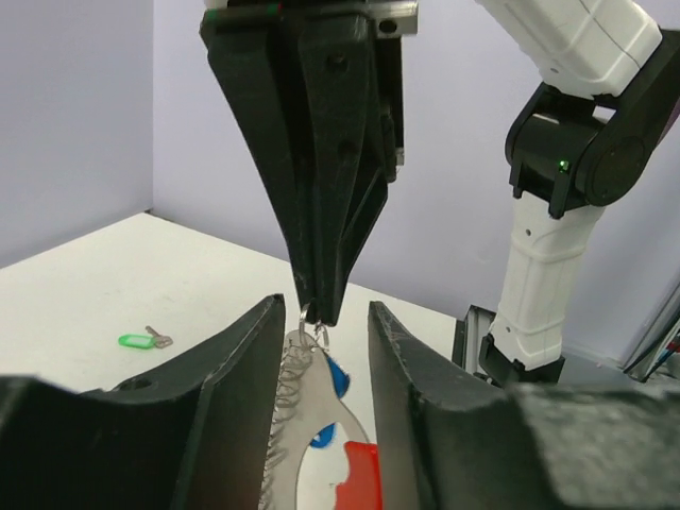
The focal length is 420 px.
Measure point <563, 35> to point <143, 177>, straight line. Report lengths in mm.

858

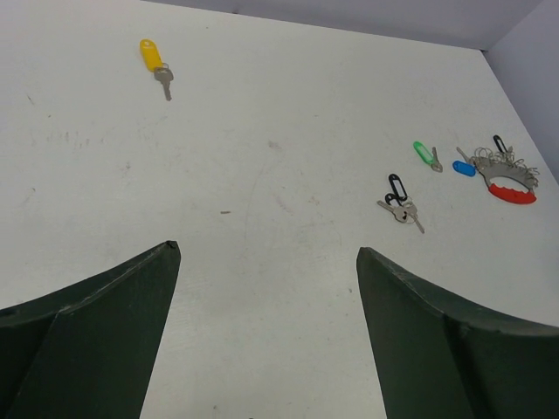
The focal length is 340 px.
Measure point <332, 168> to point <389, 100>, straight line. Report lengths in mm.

218

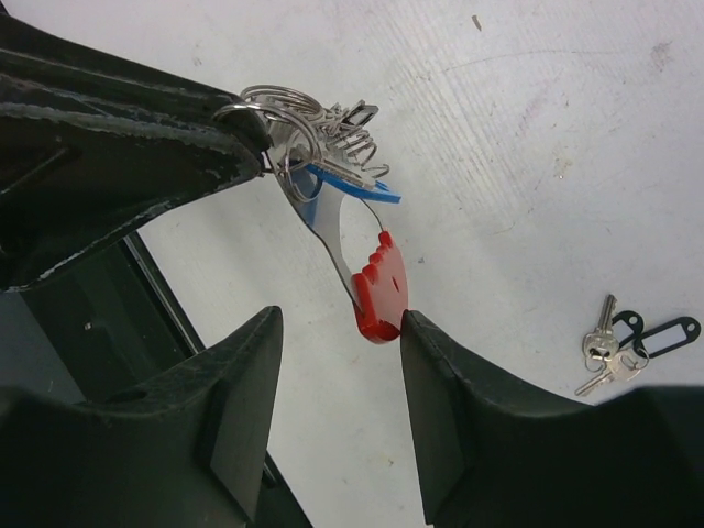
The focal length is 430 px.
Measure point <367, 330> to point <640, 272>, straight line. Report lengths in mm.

275

